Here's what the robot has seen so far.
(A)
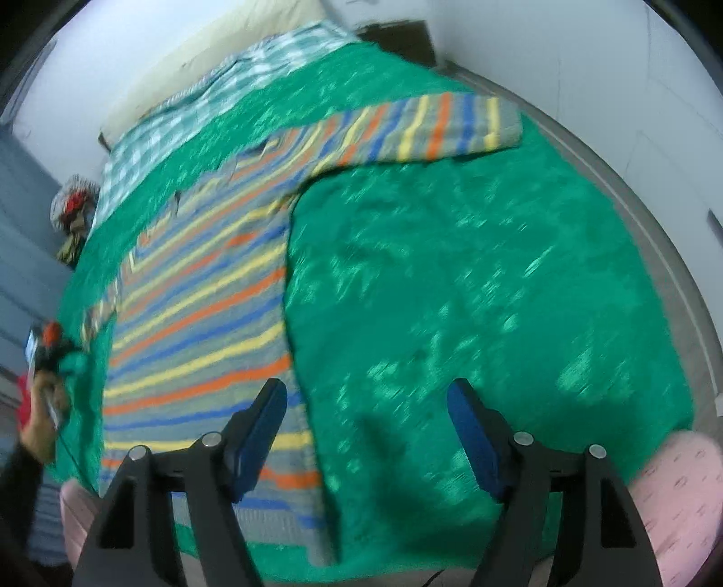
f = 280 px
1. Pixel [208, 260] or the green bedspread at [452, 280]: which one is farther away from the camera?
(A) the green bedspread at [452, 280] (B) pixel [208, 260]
B
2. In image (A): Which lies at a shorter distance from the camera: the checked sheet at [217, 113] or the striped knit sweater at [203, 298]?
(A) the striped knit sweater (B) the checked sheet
A
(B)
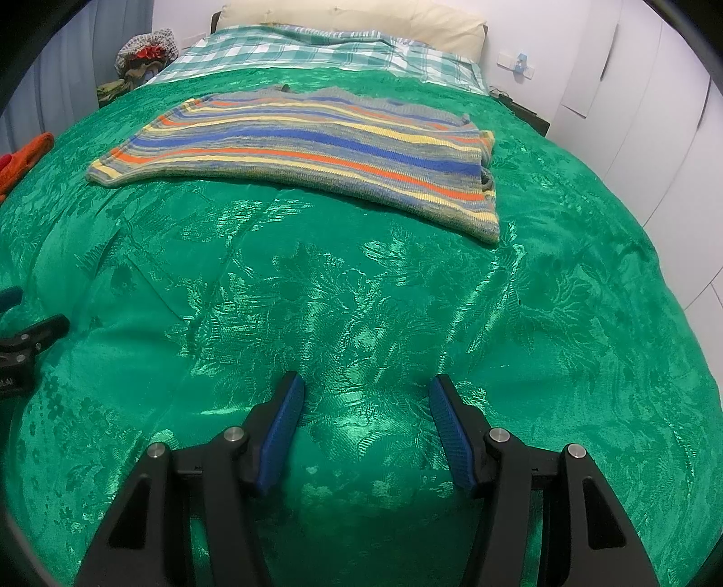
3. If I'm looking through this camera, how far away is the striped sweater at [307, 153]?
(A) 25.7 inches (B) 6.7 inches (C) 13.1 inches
B
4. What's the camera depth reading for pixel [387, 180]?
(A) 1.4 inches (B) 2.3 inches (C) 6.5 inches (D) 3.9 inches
C
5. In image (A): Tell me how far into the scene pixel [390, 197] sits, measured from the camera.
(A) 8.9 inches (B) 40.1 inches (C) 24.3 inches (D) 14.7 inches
A
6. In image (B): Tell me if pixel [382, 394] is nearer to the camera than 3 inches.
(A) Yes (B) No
B
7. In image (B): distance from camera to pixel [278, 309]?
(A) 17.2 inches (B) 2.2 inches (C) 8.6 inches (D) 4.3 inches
D
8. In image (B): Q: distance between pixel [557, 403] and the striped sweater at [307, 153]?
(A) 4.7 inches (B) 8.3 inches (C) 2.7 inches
B
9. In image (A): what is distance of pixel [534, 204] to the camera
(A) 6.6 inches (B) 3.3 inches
A
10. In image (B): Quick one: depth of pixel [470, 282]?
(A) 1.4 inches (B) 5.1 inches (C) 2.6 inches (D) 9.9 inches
B
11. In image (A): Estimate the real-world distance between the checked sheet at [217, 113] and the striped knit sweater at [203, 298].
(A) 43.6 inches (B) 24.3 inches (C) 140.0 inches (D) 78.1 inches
A
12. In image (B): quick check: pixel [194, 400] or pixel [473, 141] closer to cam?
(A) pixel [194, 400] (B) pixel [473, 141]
A
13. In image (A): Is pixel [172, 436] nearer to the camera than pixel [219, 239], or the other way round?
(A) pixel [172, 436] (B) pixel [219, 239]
A
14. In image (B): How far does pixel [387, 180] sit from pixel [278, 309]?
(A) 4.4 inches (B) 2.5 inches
A
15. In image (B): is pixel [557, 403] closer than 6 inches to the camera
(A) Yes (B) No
A
